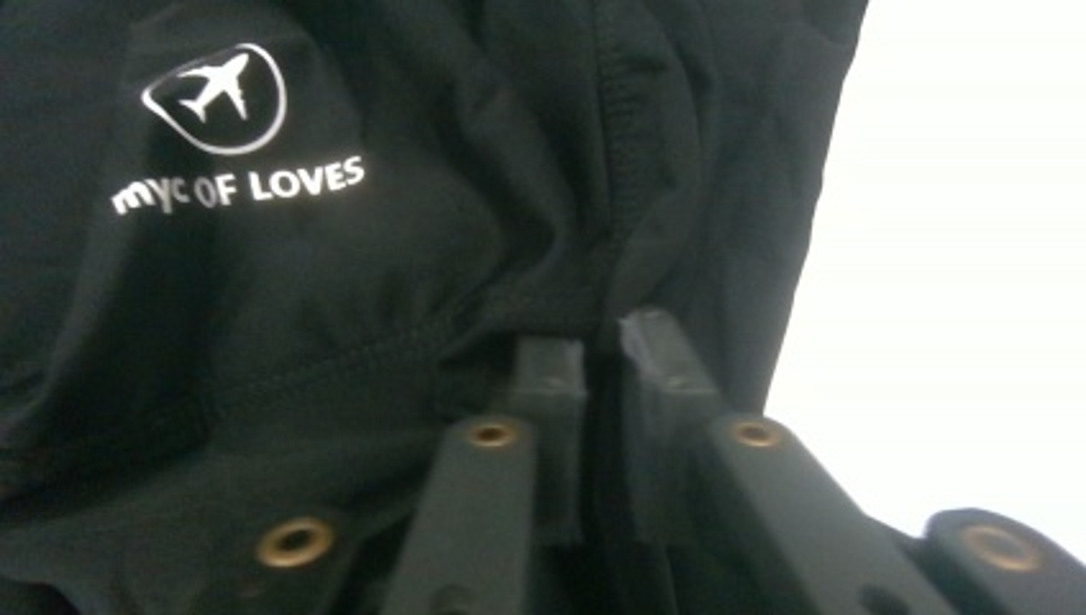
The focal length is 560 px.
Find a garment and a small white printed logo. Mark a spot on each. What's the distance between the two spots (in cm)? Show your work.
Garment: pixel (336, 188), depth ≈ 14.0 cm
Small white printed logo: pixel (216, 98), depth ≈ 13.9 cm
Offset in the image plane ≈ 3.8 cm
Depth offset = 14.0 − 13.9 = 0.1 cm
Total distance = √(offset in the image plane² + depth offset²) = √(3.8² + 0.1²) = 3.8 cm
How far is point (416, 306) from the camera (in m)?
0.14
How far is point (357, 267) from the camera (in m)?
0.14
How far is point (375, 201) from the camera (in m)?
0.14
